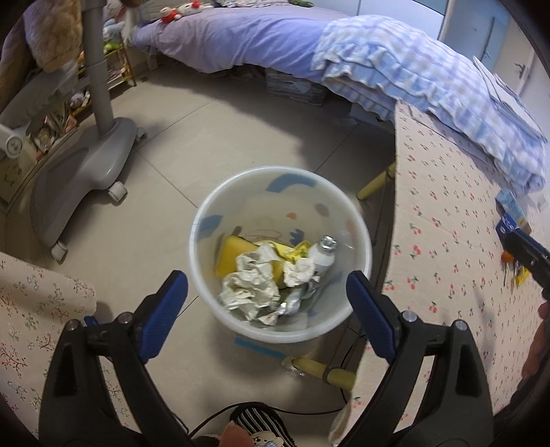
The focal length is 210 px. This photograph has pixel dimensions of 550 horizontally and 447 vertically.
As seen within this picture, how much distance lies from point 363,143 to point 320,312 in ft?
2.43

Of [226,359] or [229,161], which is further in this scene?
[229,161]

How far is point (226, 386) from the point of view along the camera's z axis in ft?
1.17

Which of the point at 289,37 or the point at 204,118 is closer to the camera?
the point at 289,37

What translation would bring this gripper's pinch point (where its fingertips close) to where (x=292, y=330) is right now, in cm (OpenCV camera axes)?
(2.3, 6.7, 3.7)

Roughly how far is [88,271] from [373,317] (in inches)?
28.01

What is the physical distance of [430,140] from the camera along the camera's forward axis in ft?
0.97

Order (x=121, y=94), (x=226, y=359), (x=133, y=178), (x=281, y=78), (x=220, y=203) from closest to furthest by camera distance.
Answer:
(x=220, y=203) < (x=226, y=359) < (x=133, y=178) < (x=281, y=78) < (x=121, y=94)

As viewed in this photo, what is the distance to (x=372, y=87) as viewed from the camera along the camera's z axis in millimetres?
379

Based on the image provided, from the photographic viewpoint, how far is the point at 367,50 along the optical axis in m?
0.32

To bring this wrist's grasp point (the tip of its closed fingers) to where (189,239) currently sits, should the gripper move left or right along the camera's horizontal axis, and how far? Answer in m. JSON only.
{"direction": "left", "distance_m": 0.072}

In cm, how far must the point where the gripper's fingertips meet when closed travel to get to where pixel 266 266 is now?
10.9

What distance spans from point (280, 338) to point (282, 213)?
19.1 cm

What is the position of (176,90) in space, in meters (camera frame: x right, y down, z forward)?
(-0.493, -0.687, 0.927)

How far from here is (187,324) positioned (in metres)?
0.42

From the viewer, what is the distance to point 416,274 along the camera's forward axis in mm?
178

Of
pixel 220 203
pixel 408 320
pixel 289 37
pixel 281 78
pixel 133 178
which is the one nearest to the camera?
pixel 408 320

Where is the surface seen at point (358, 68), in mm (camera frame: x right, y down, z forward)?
(211, -340, 367)

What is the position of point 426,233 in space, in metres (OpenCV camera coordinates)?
(0.193, 0.021, 0.202)

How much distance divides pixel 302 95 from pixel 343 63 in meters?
0.47

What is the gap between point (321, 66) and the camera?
42.5 centimetres

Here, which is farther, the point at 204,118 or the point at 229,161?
the point at 204,118

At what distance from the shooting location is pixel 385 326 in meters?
0.07

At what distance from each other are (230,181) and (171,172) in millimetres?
506

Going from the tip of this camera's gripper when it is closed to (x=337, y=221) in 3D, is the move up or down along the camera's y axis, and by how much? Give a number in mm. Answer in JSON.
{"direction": "up", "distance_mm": 28}

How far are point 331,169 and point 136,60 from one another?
1.53 meters

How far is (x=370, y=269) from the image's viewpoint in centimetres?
19.3
